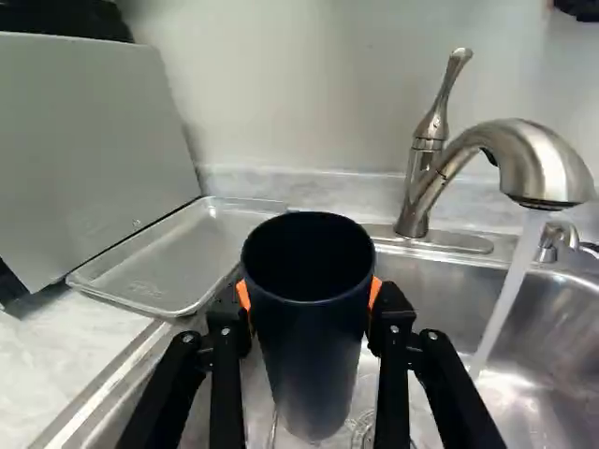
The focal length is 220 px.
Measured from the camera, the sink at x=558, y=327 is 31.8 cm away.
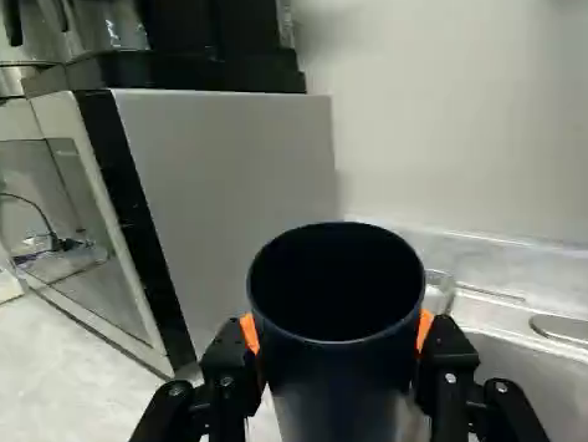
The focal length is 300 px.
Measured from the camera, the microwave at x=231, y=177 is 36.8 cm away.
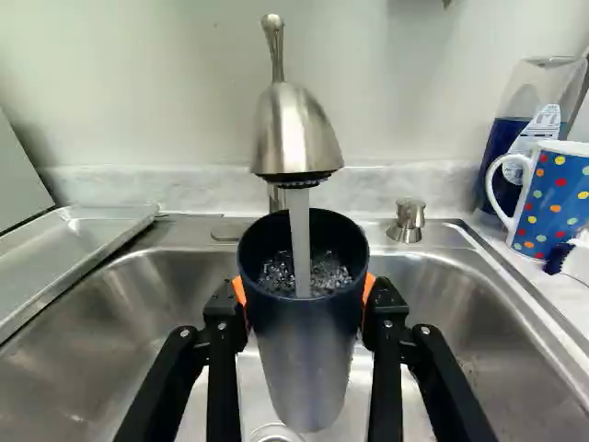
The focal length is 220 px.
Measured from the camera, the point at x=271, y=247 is 16.0 cm away.
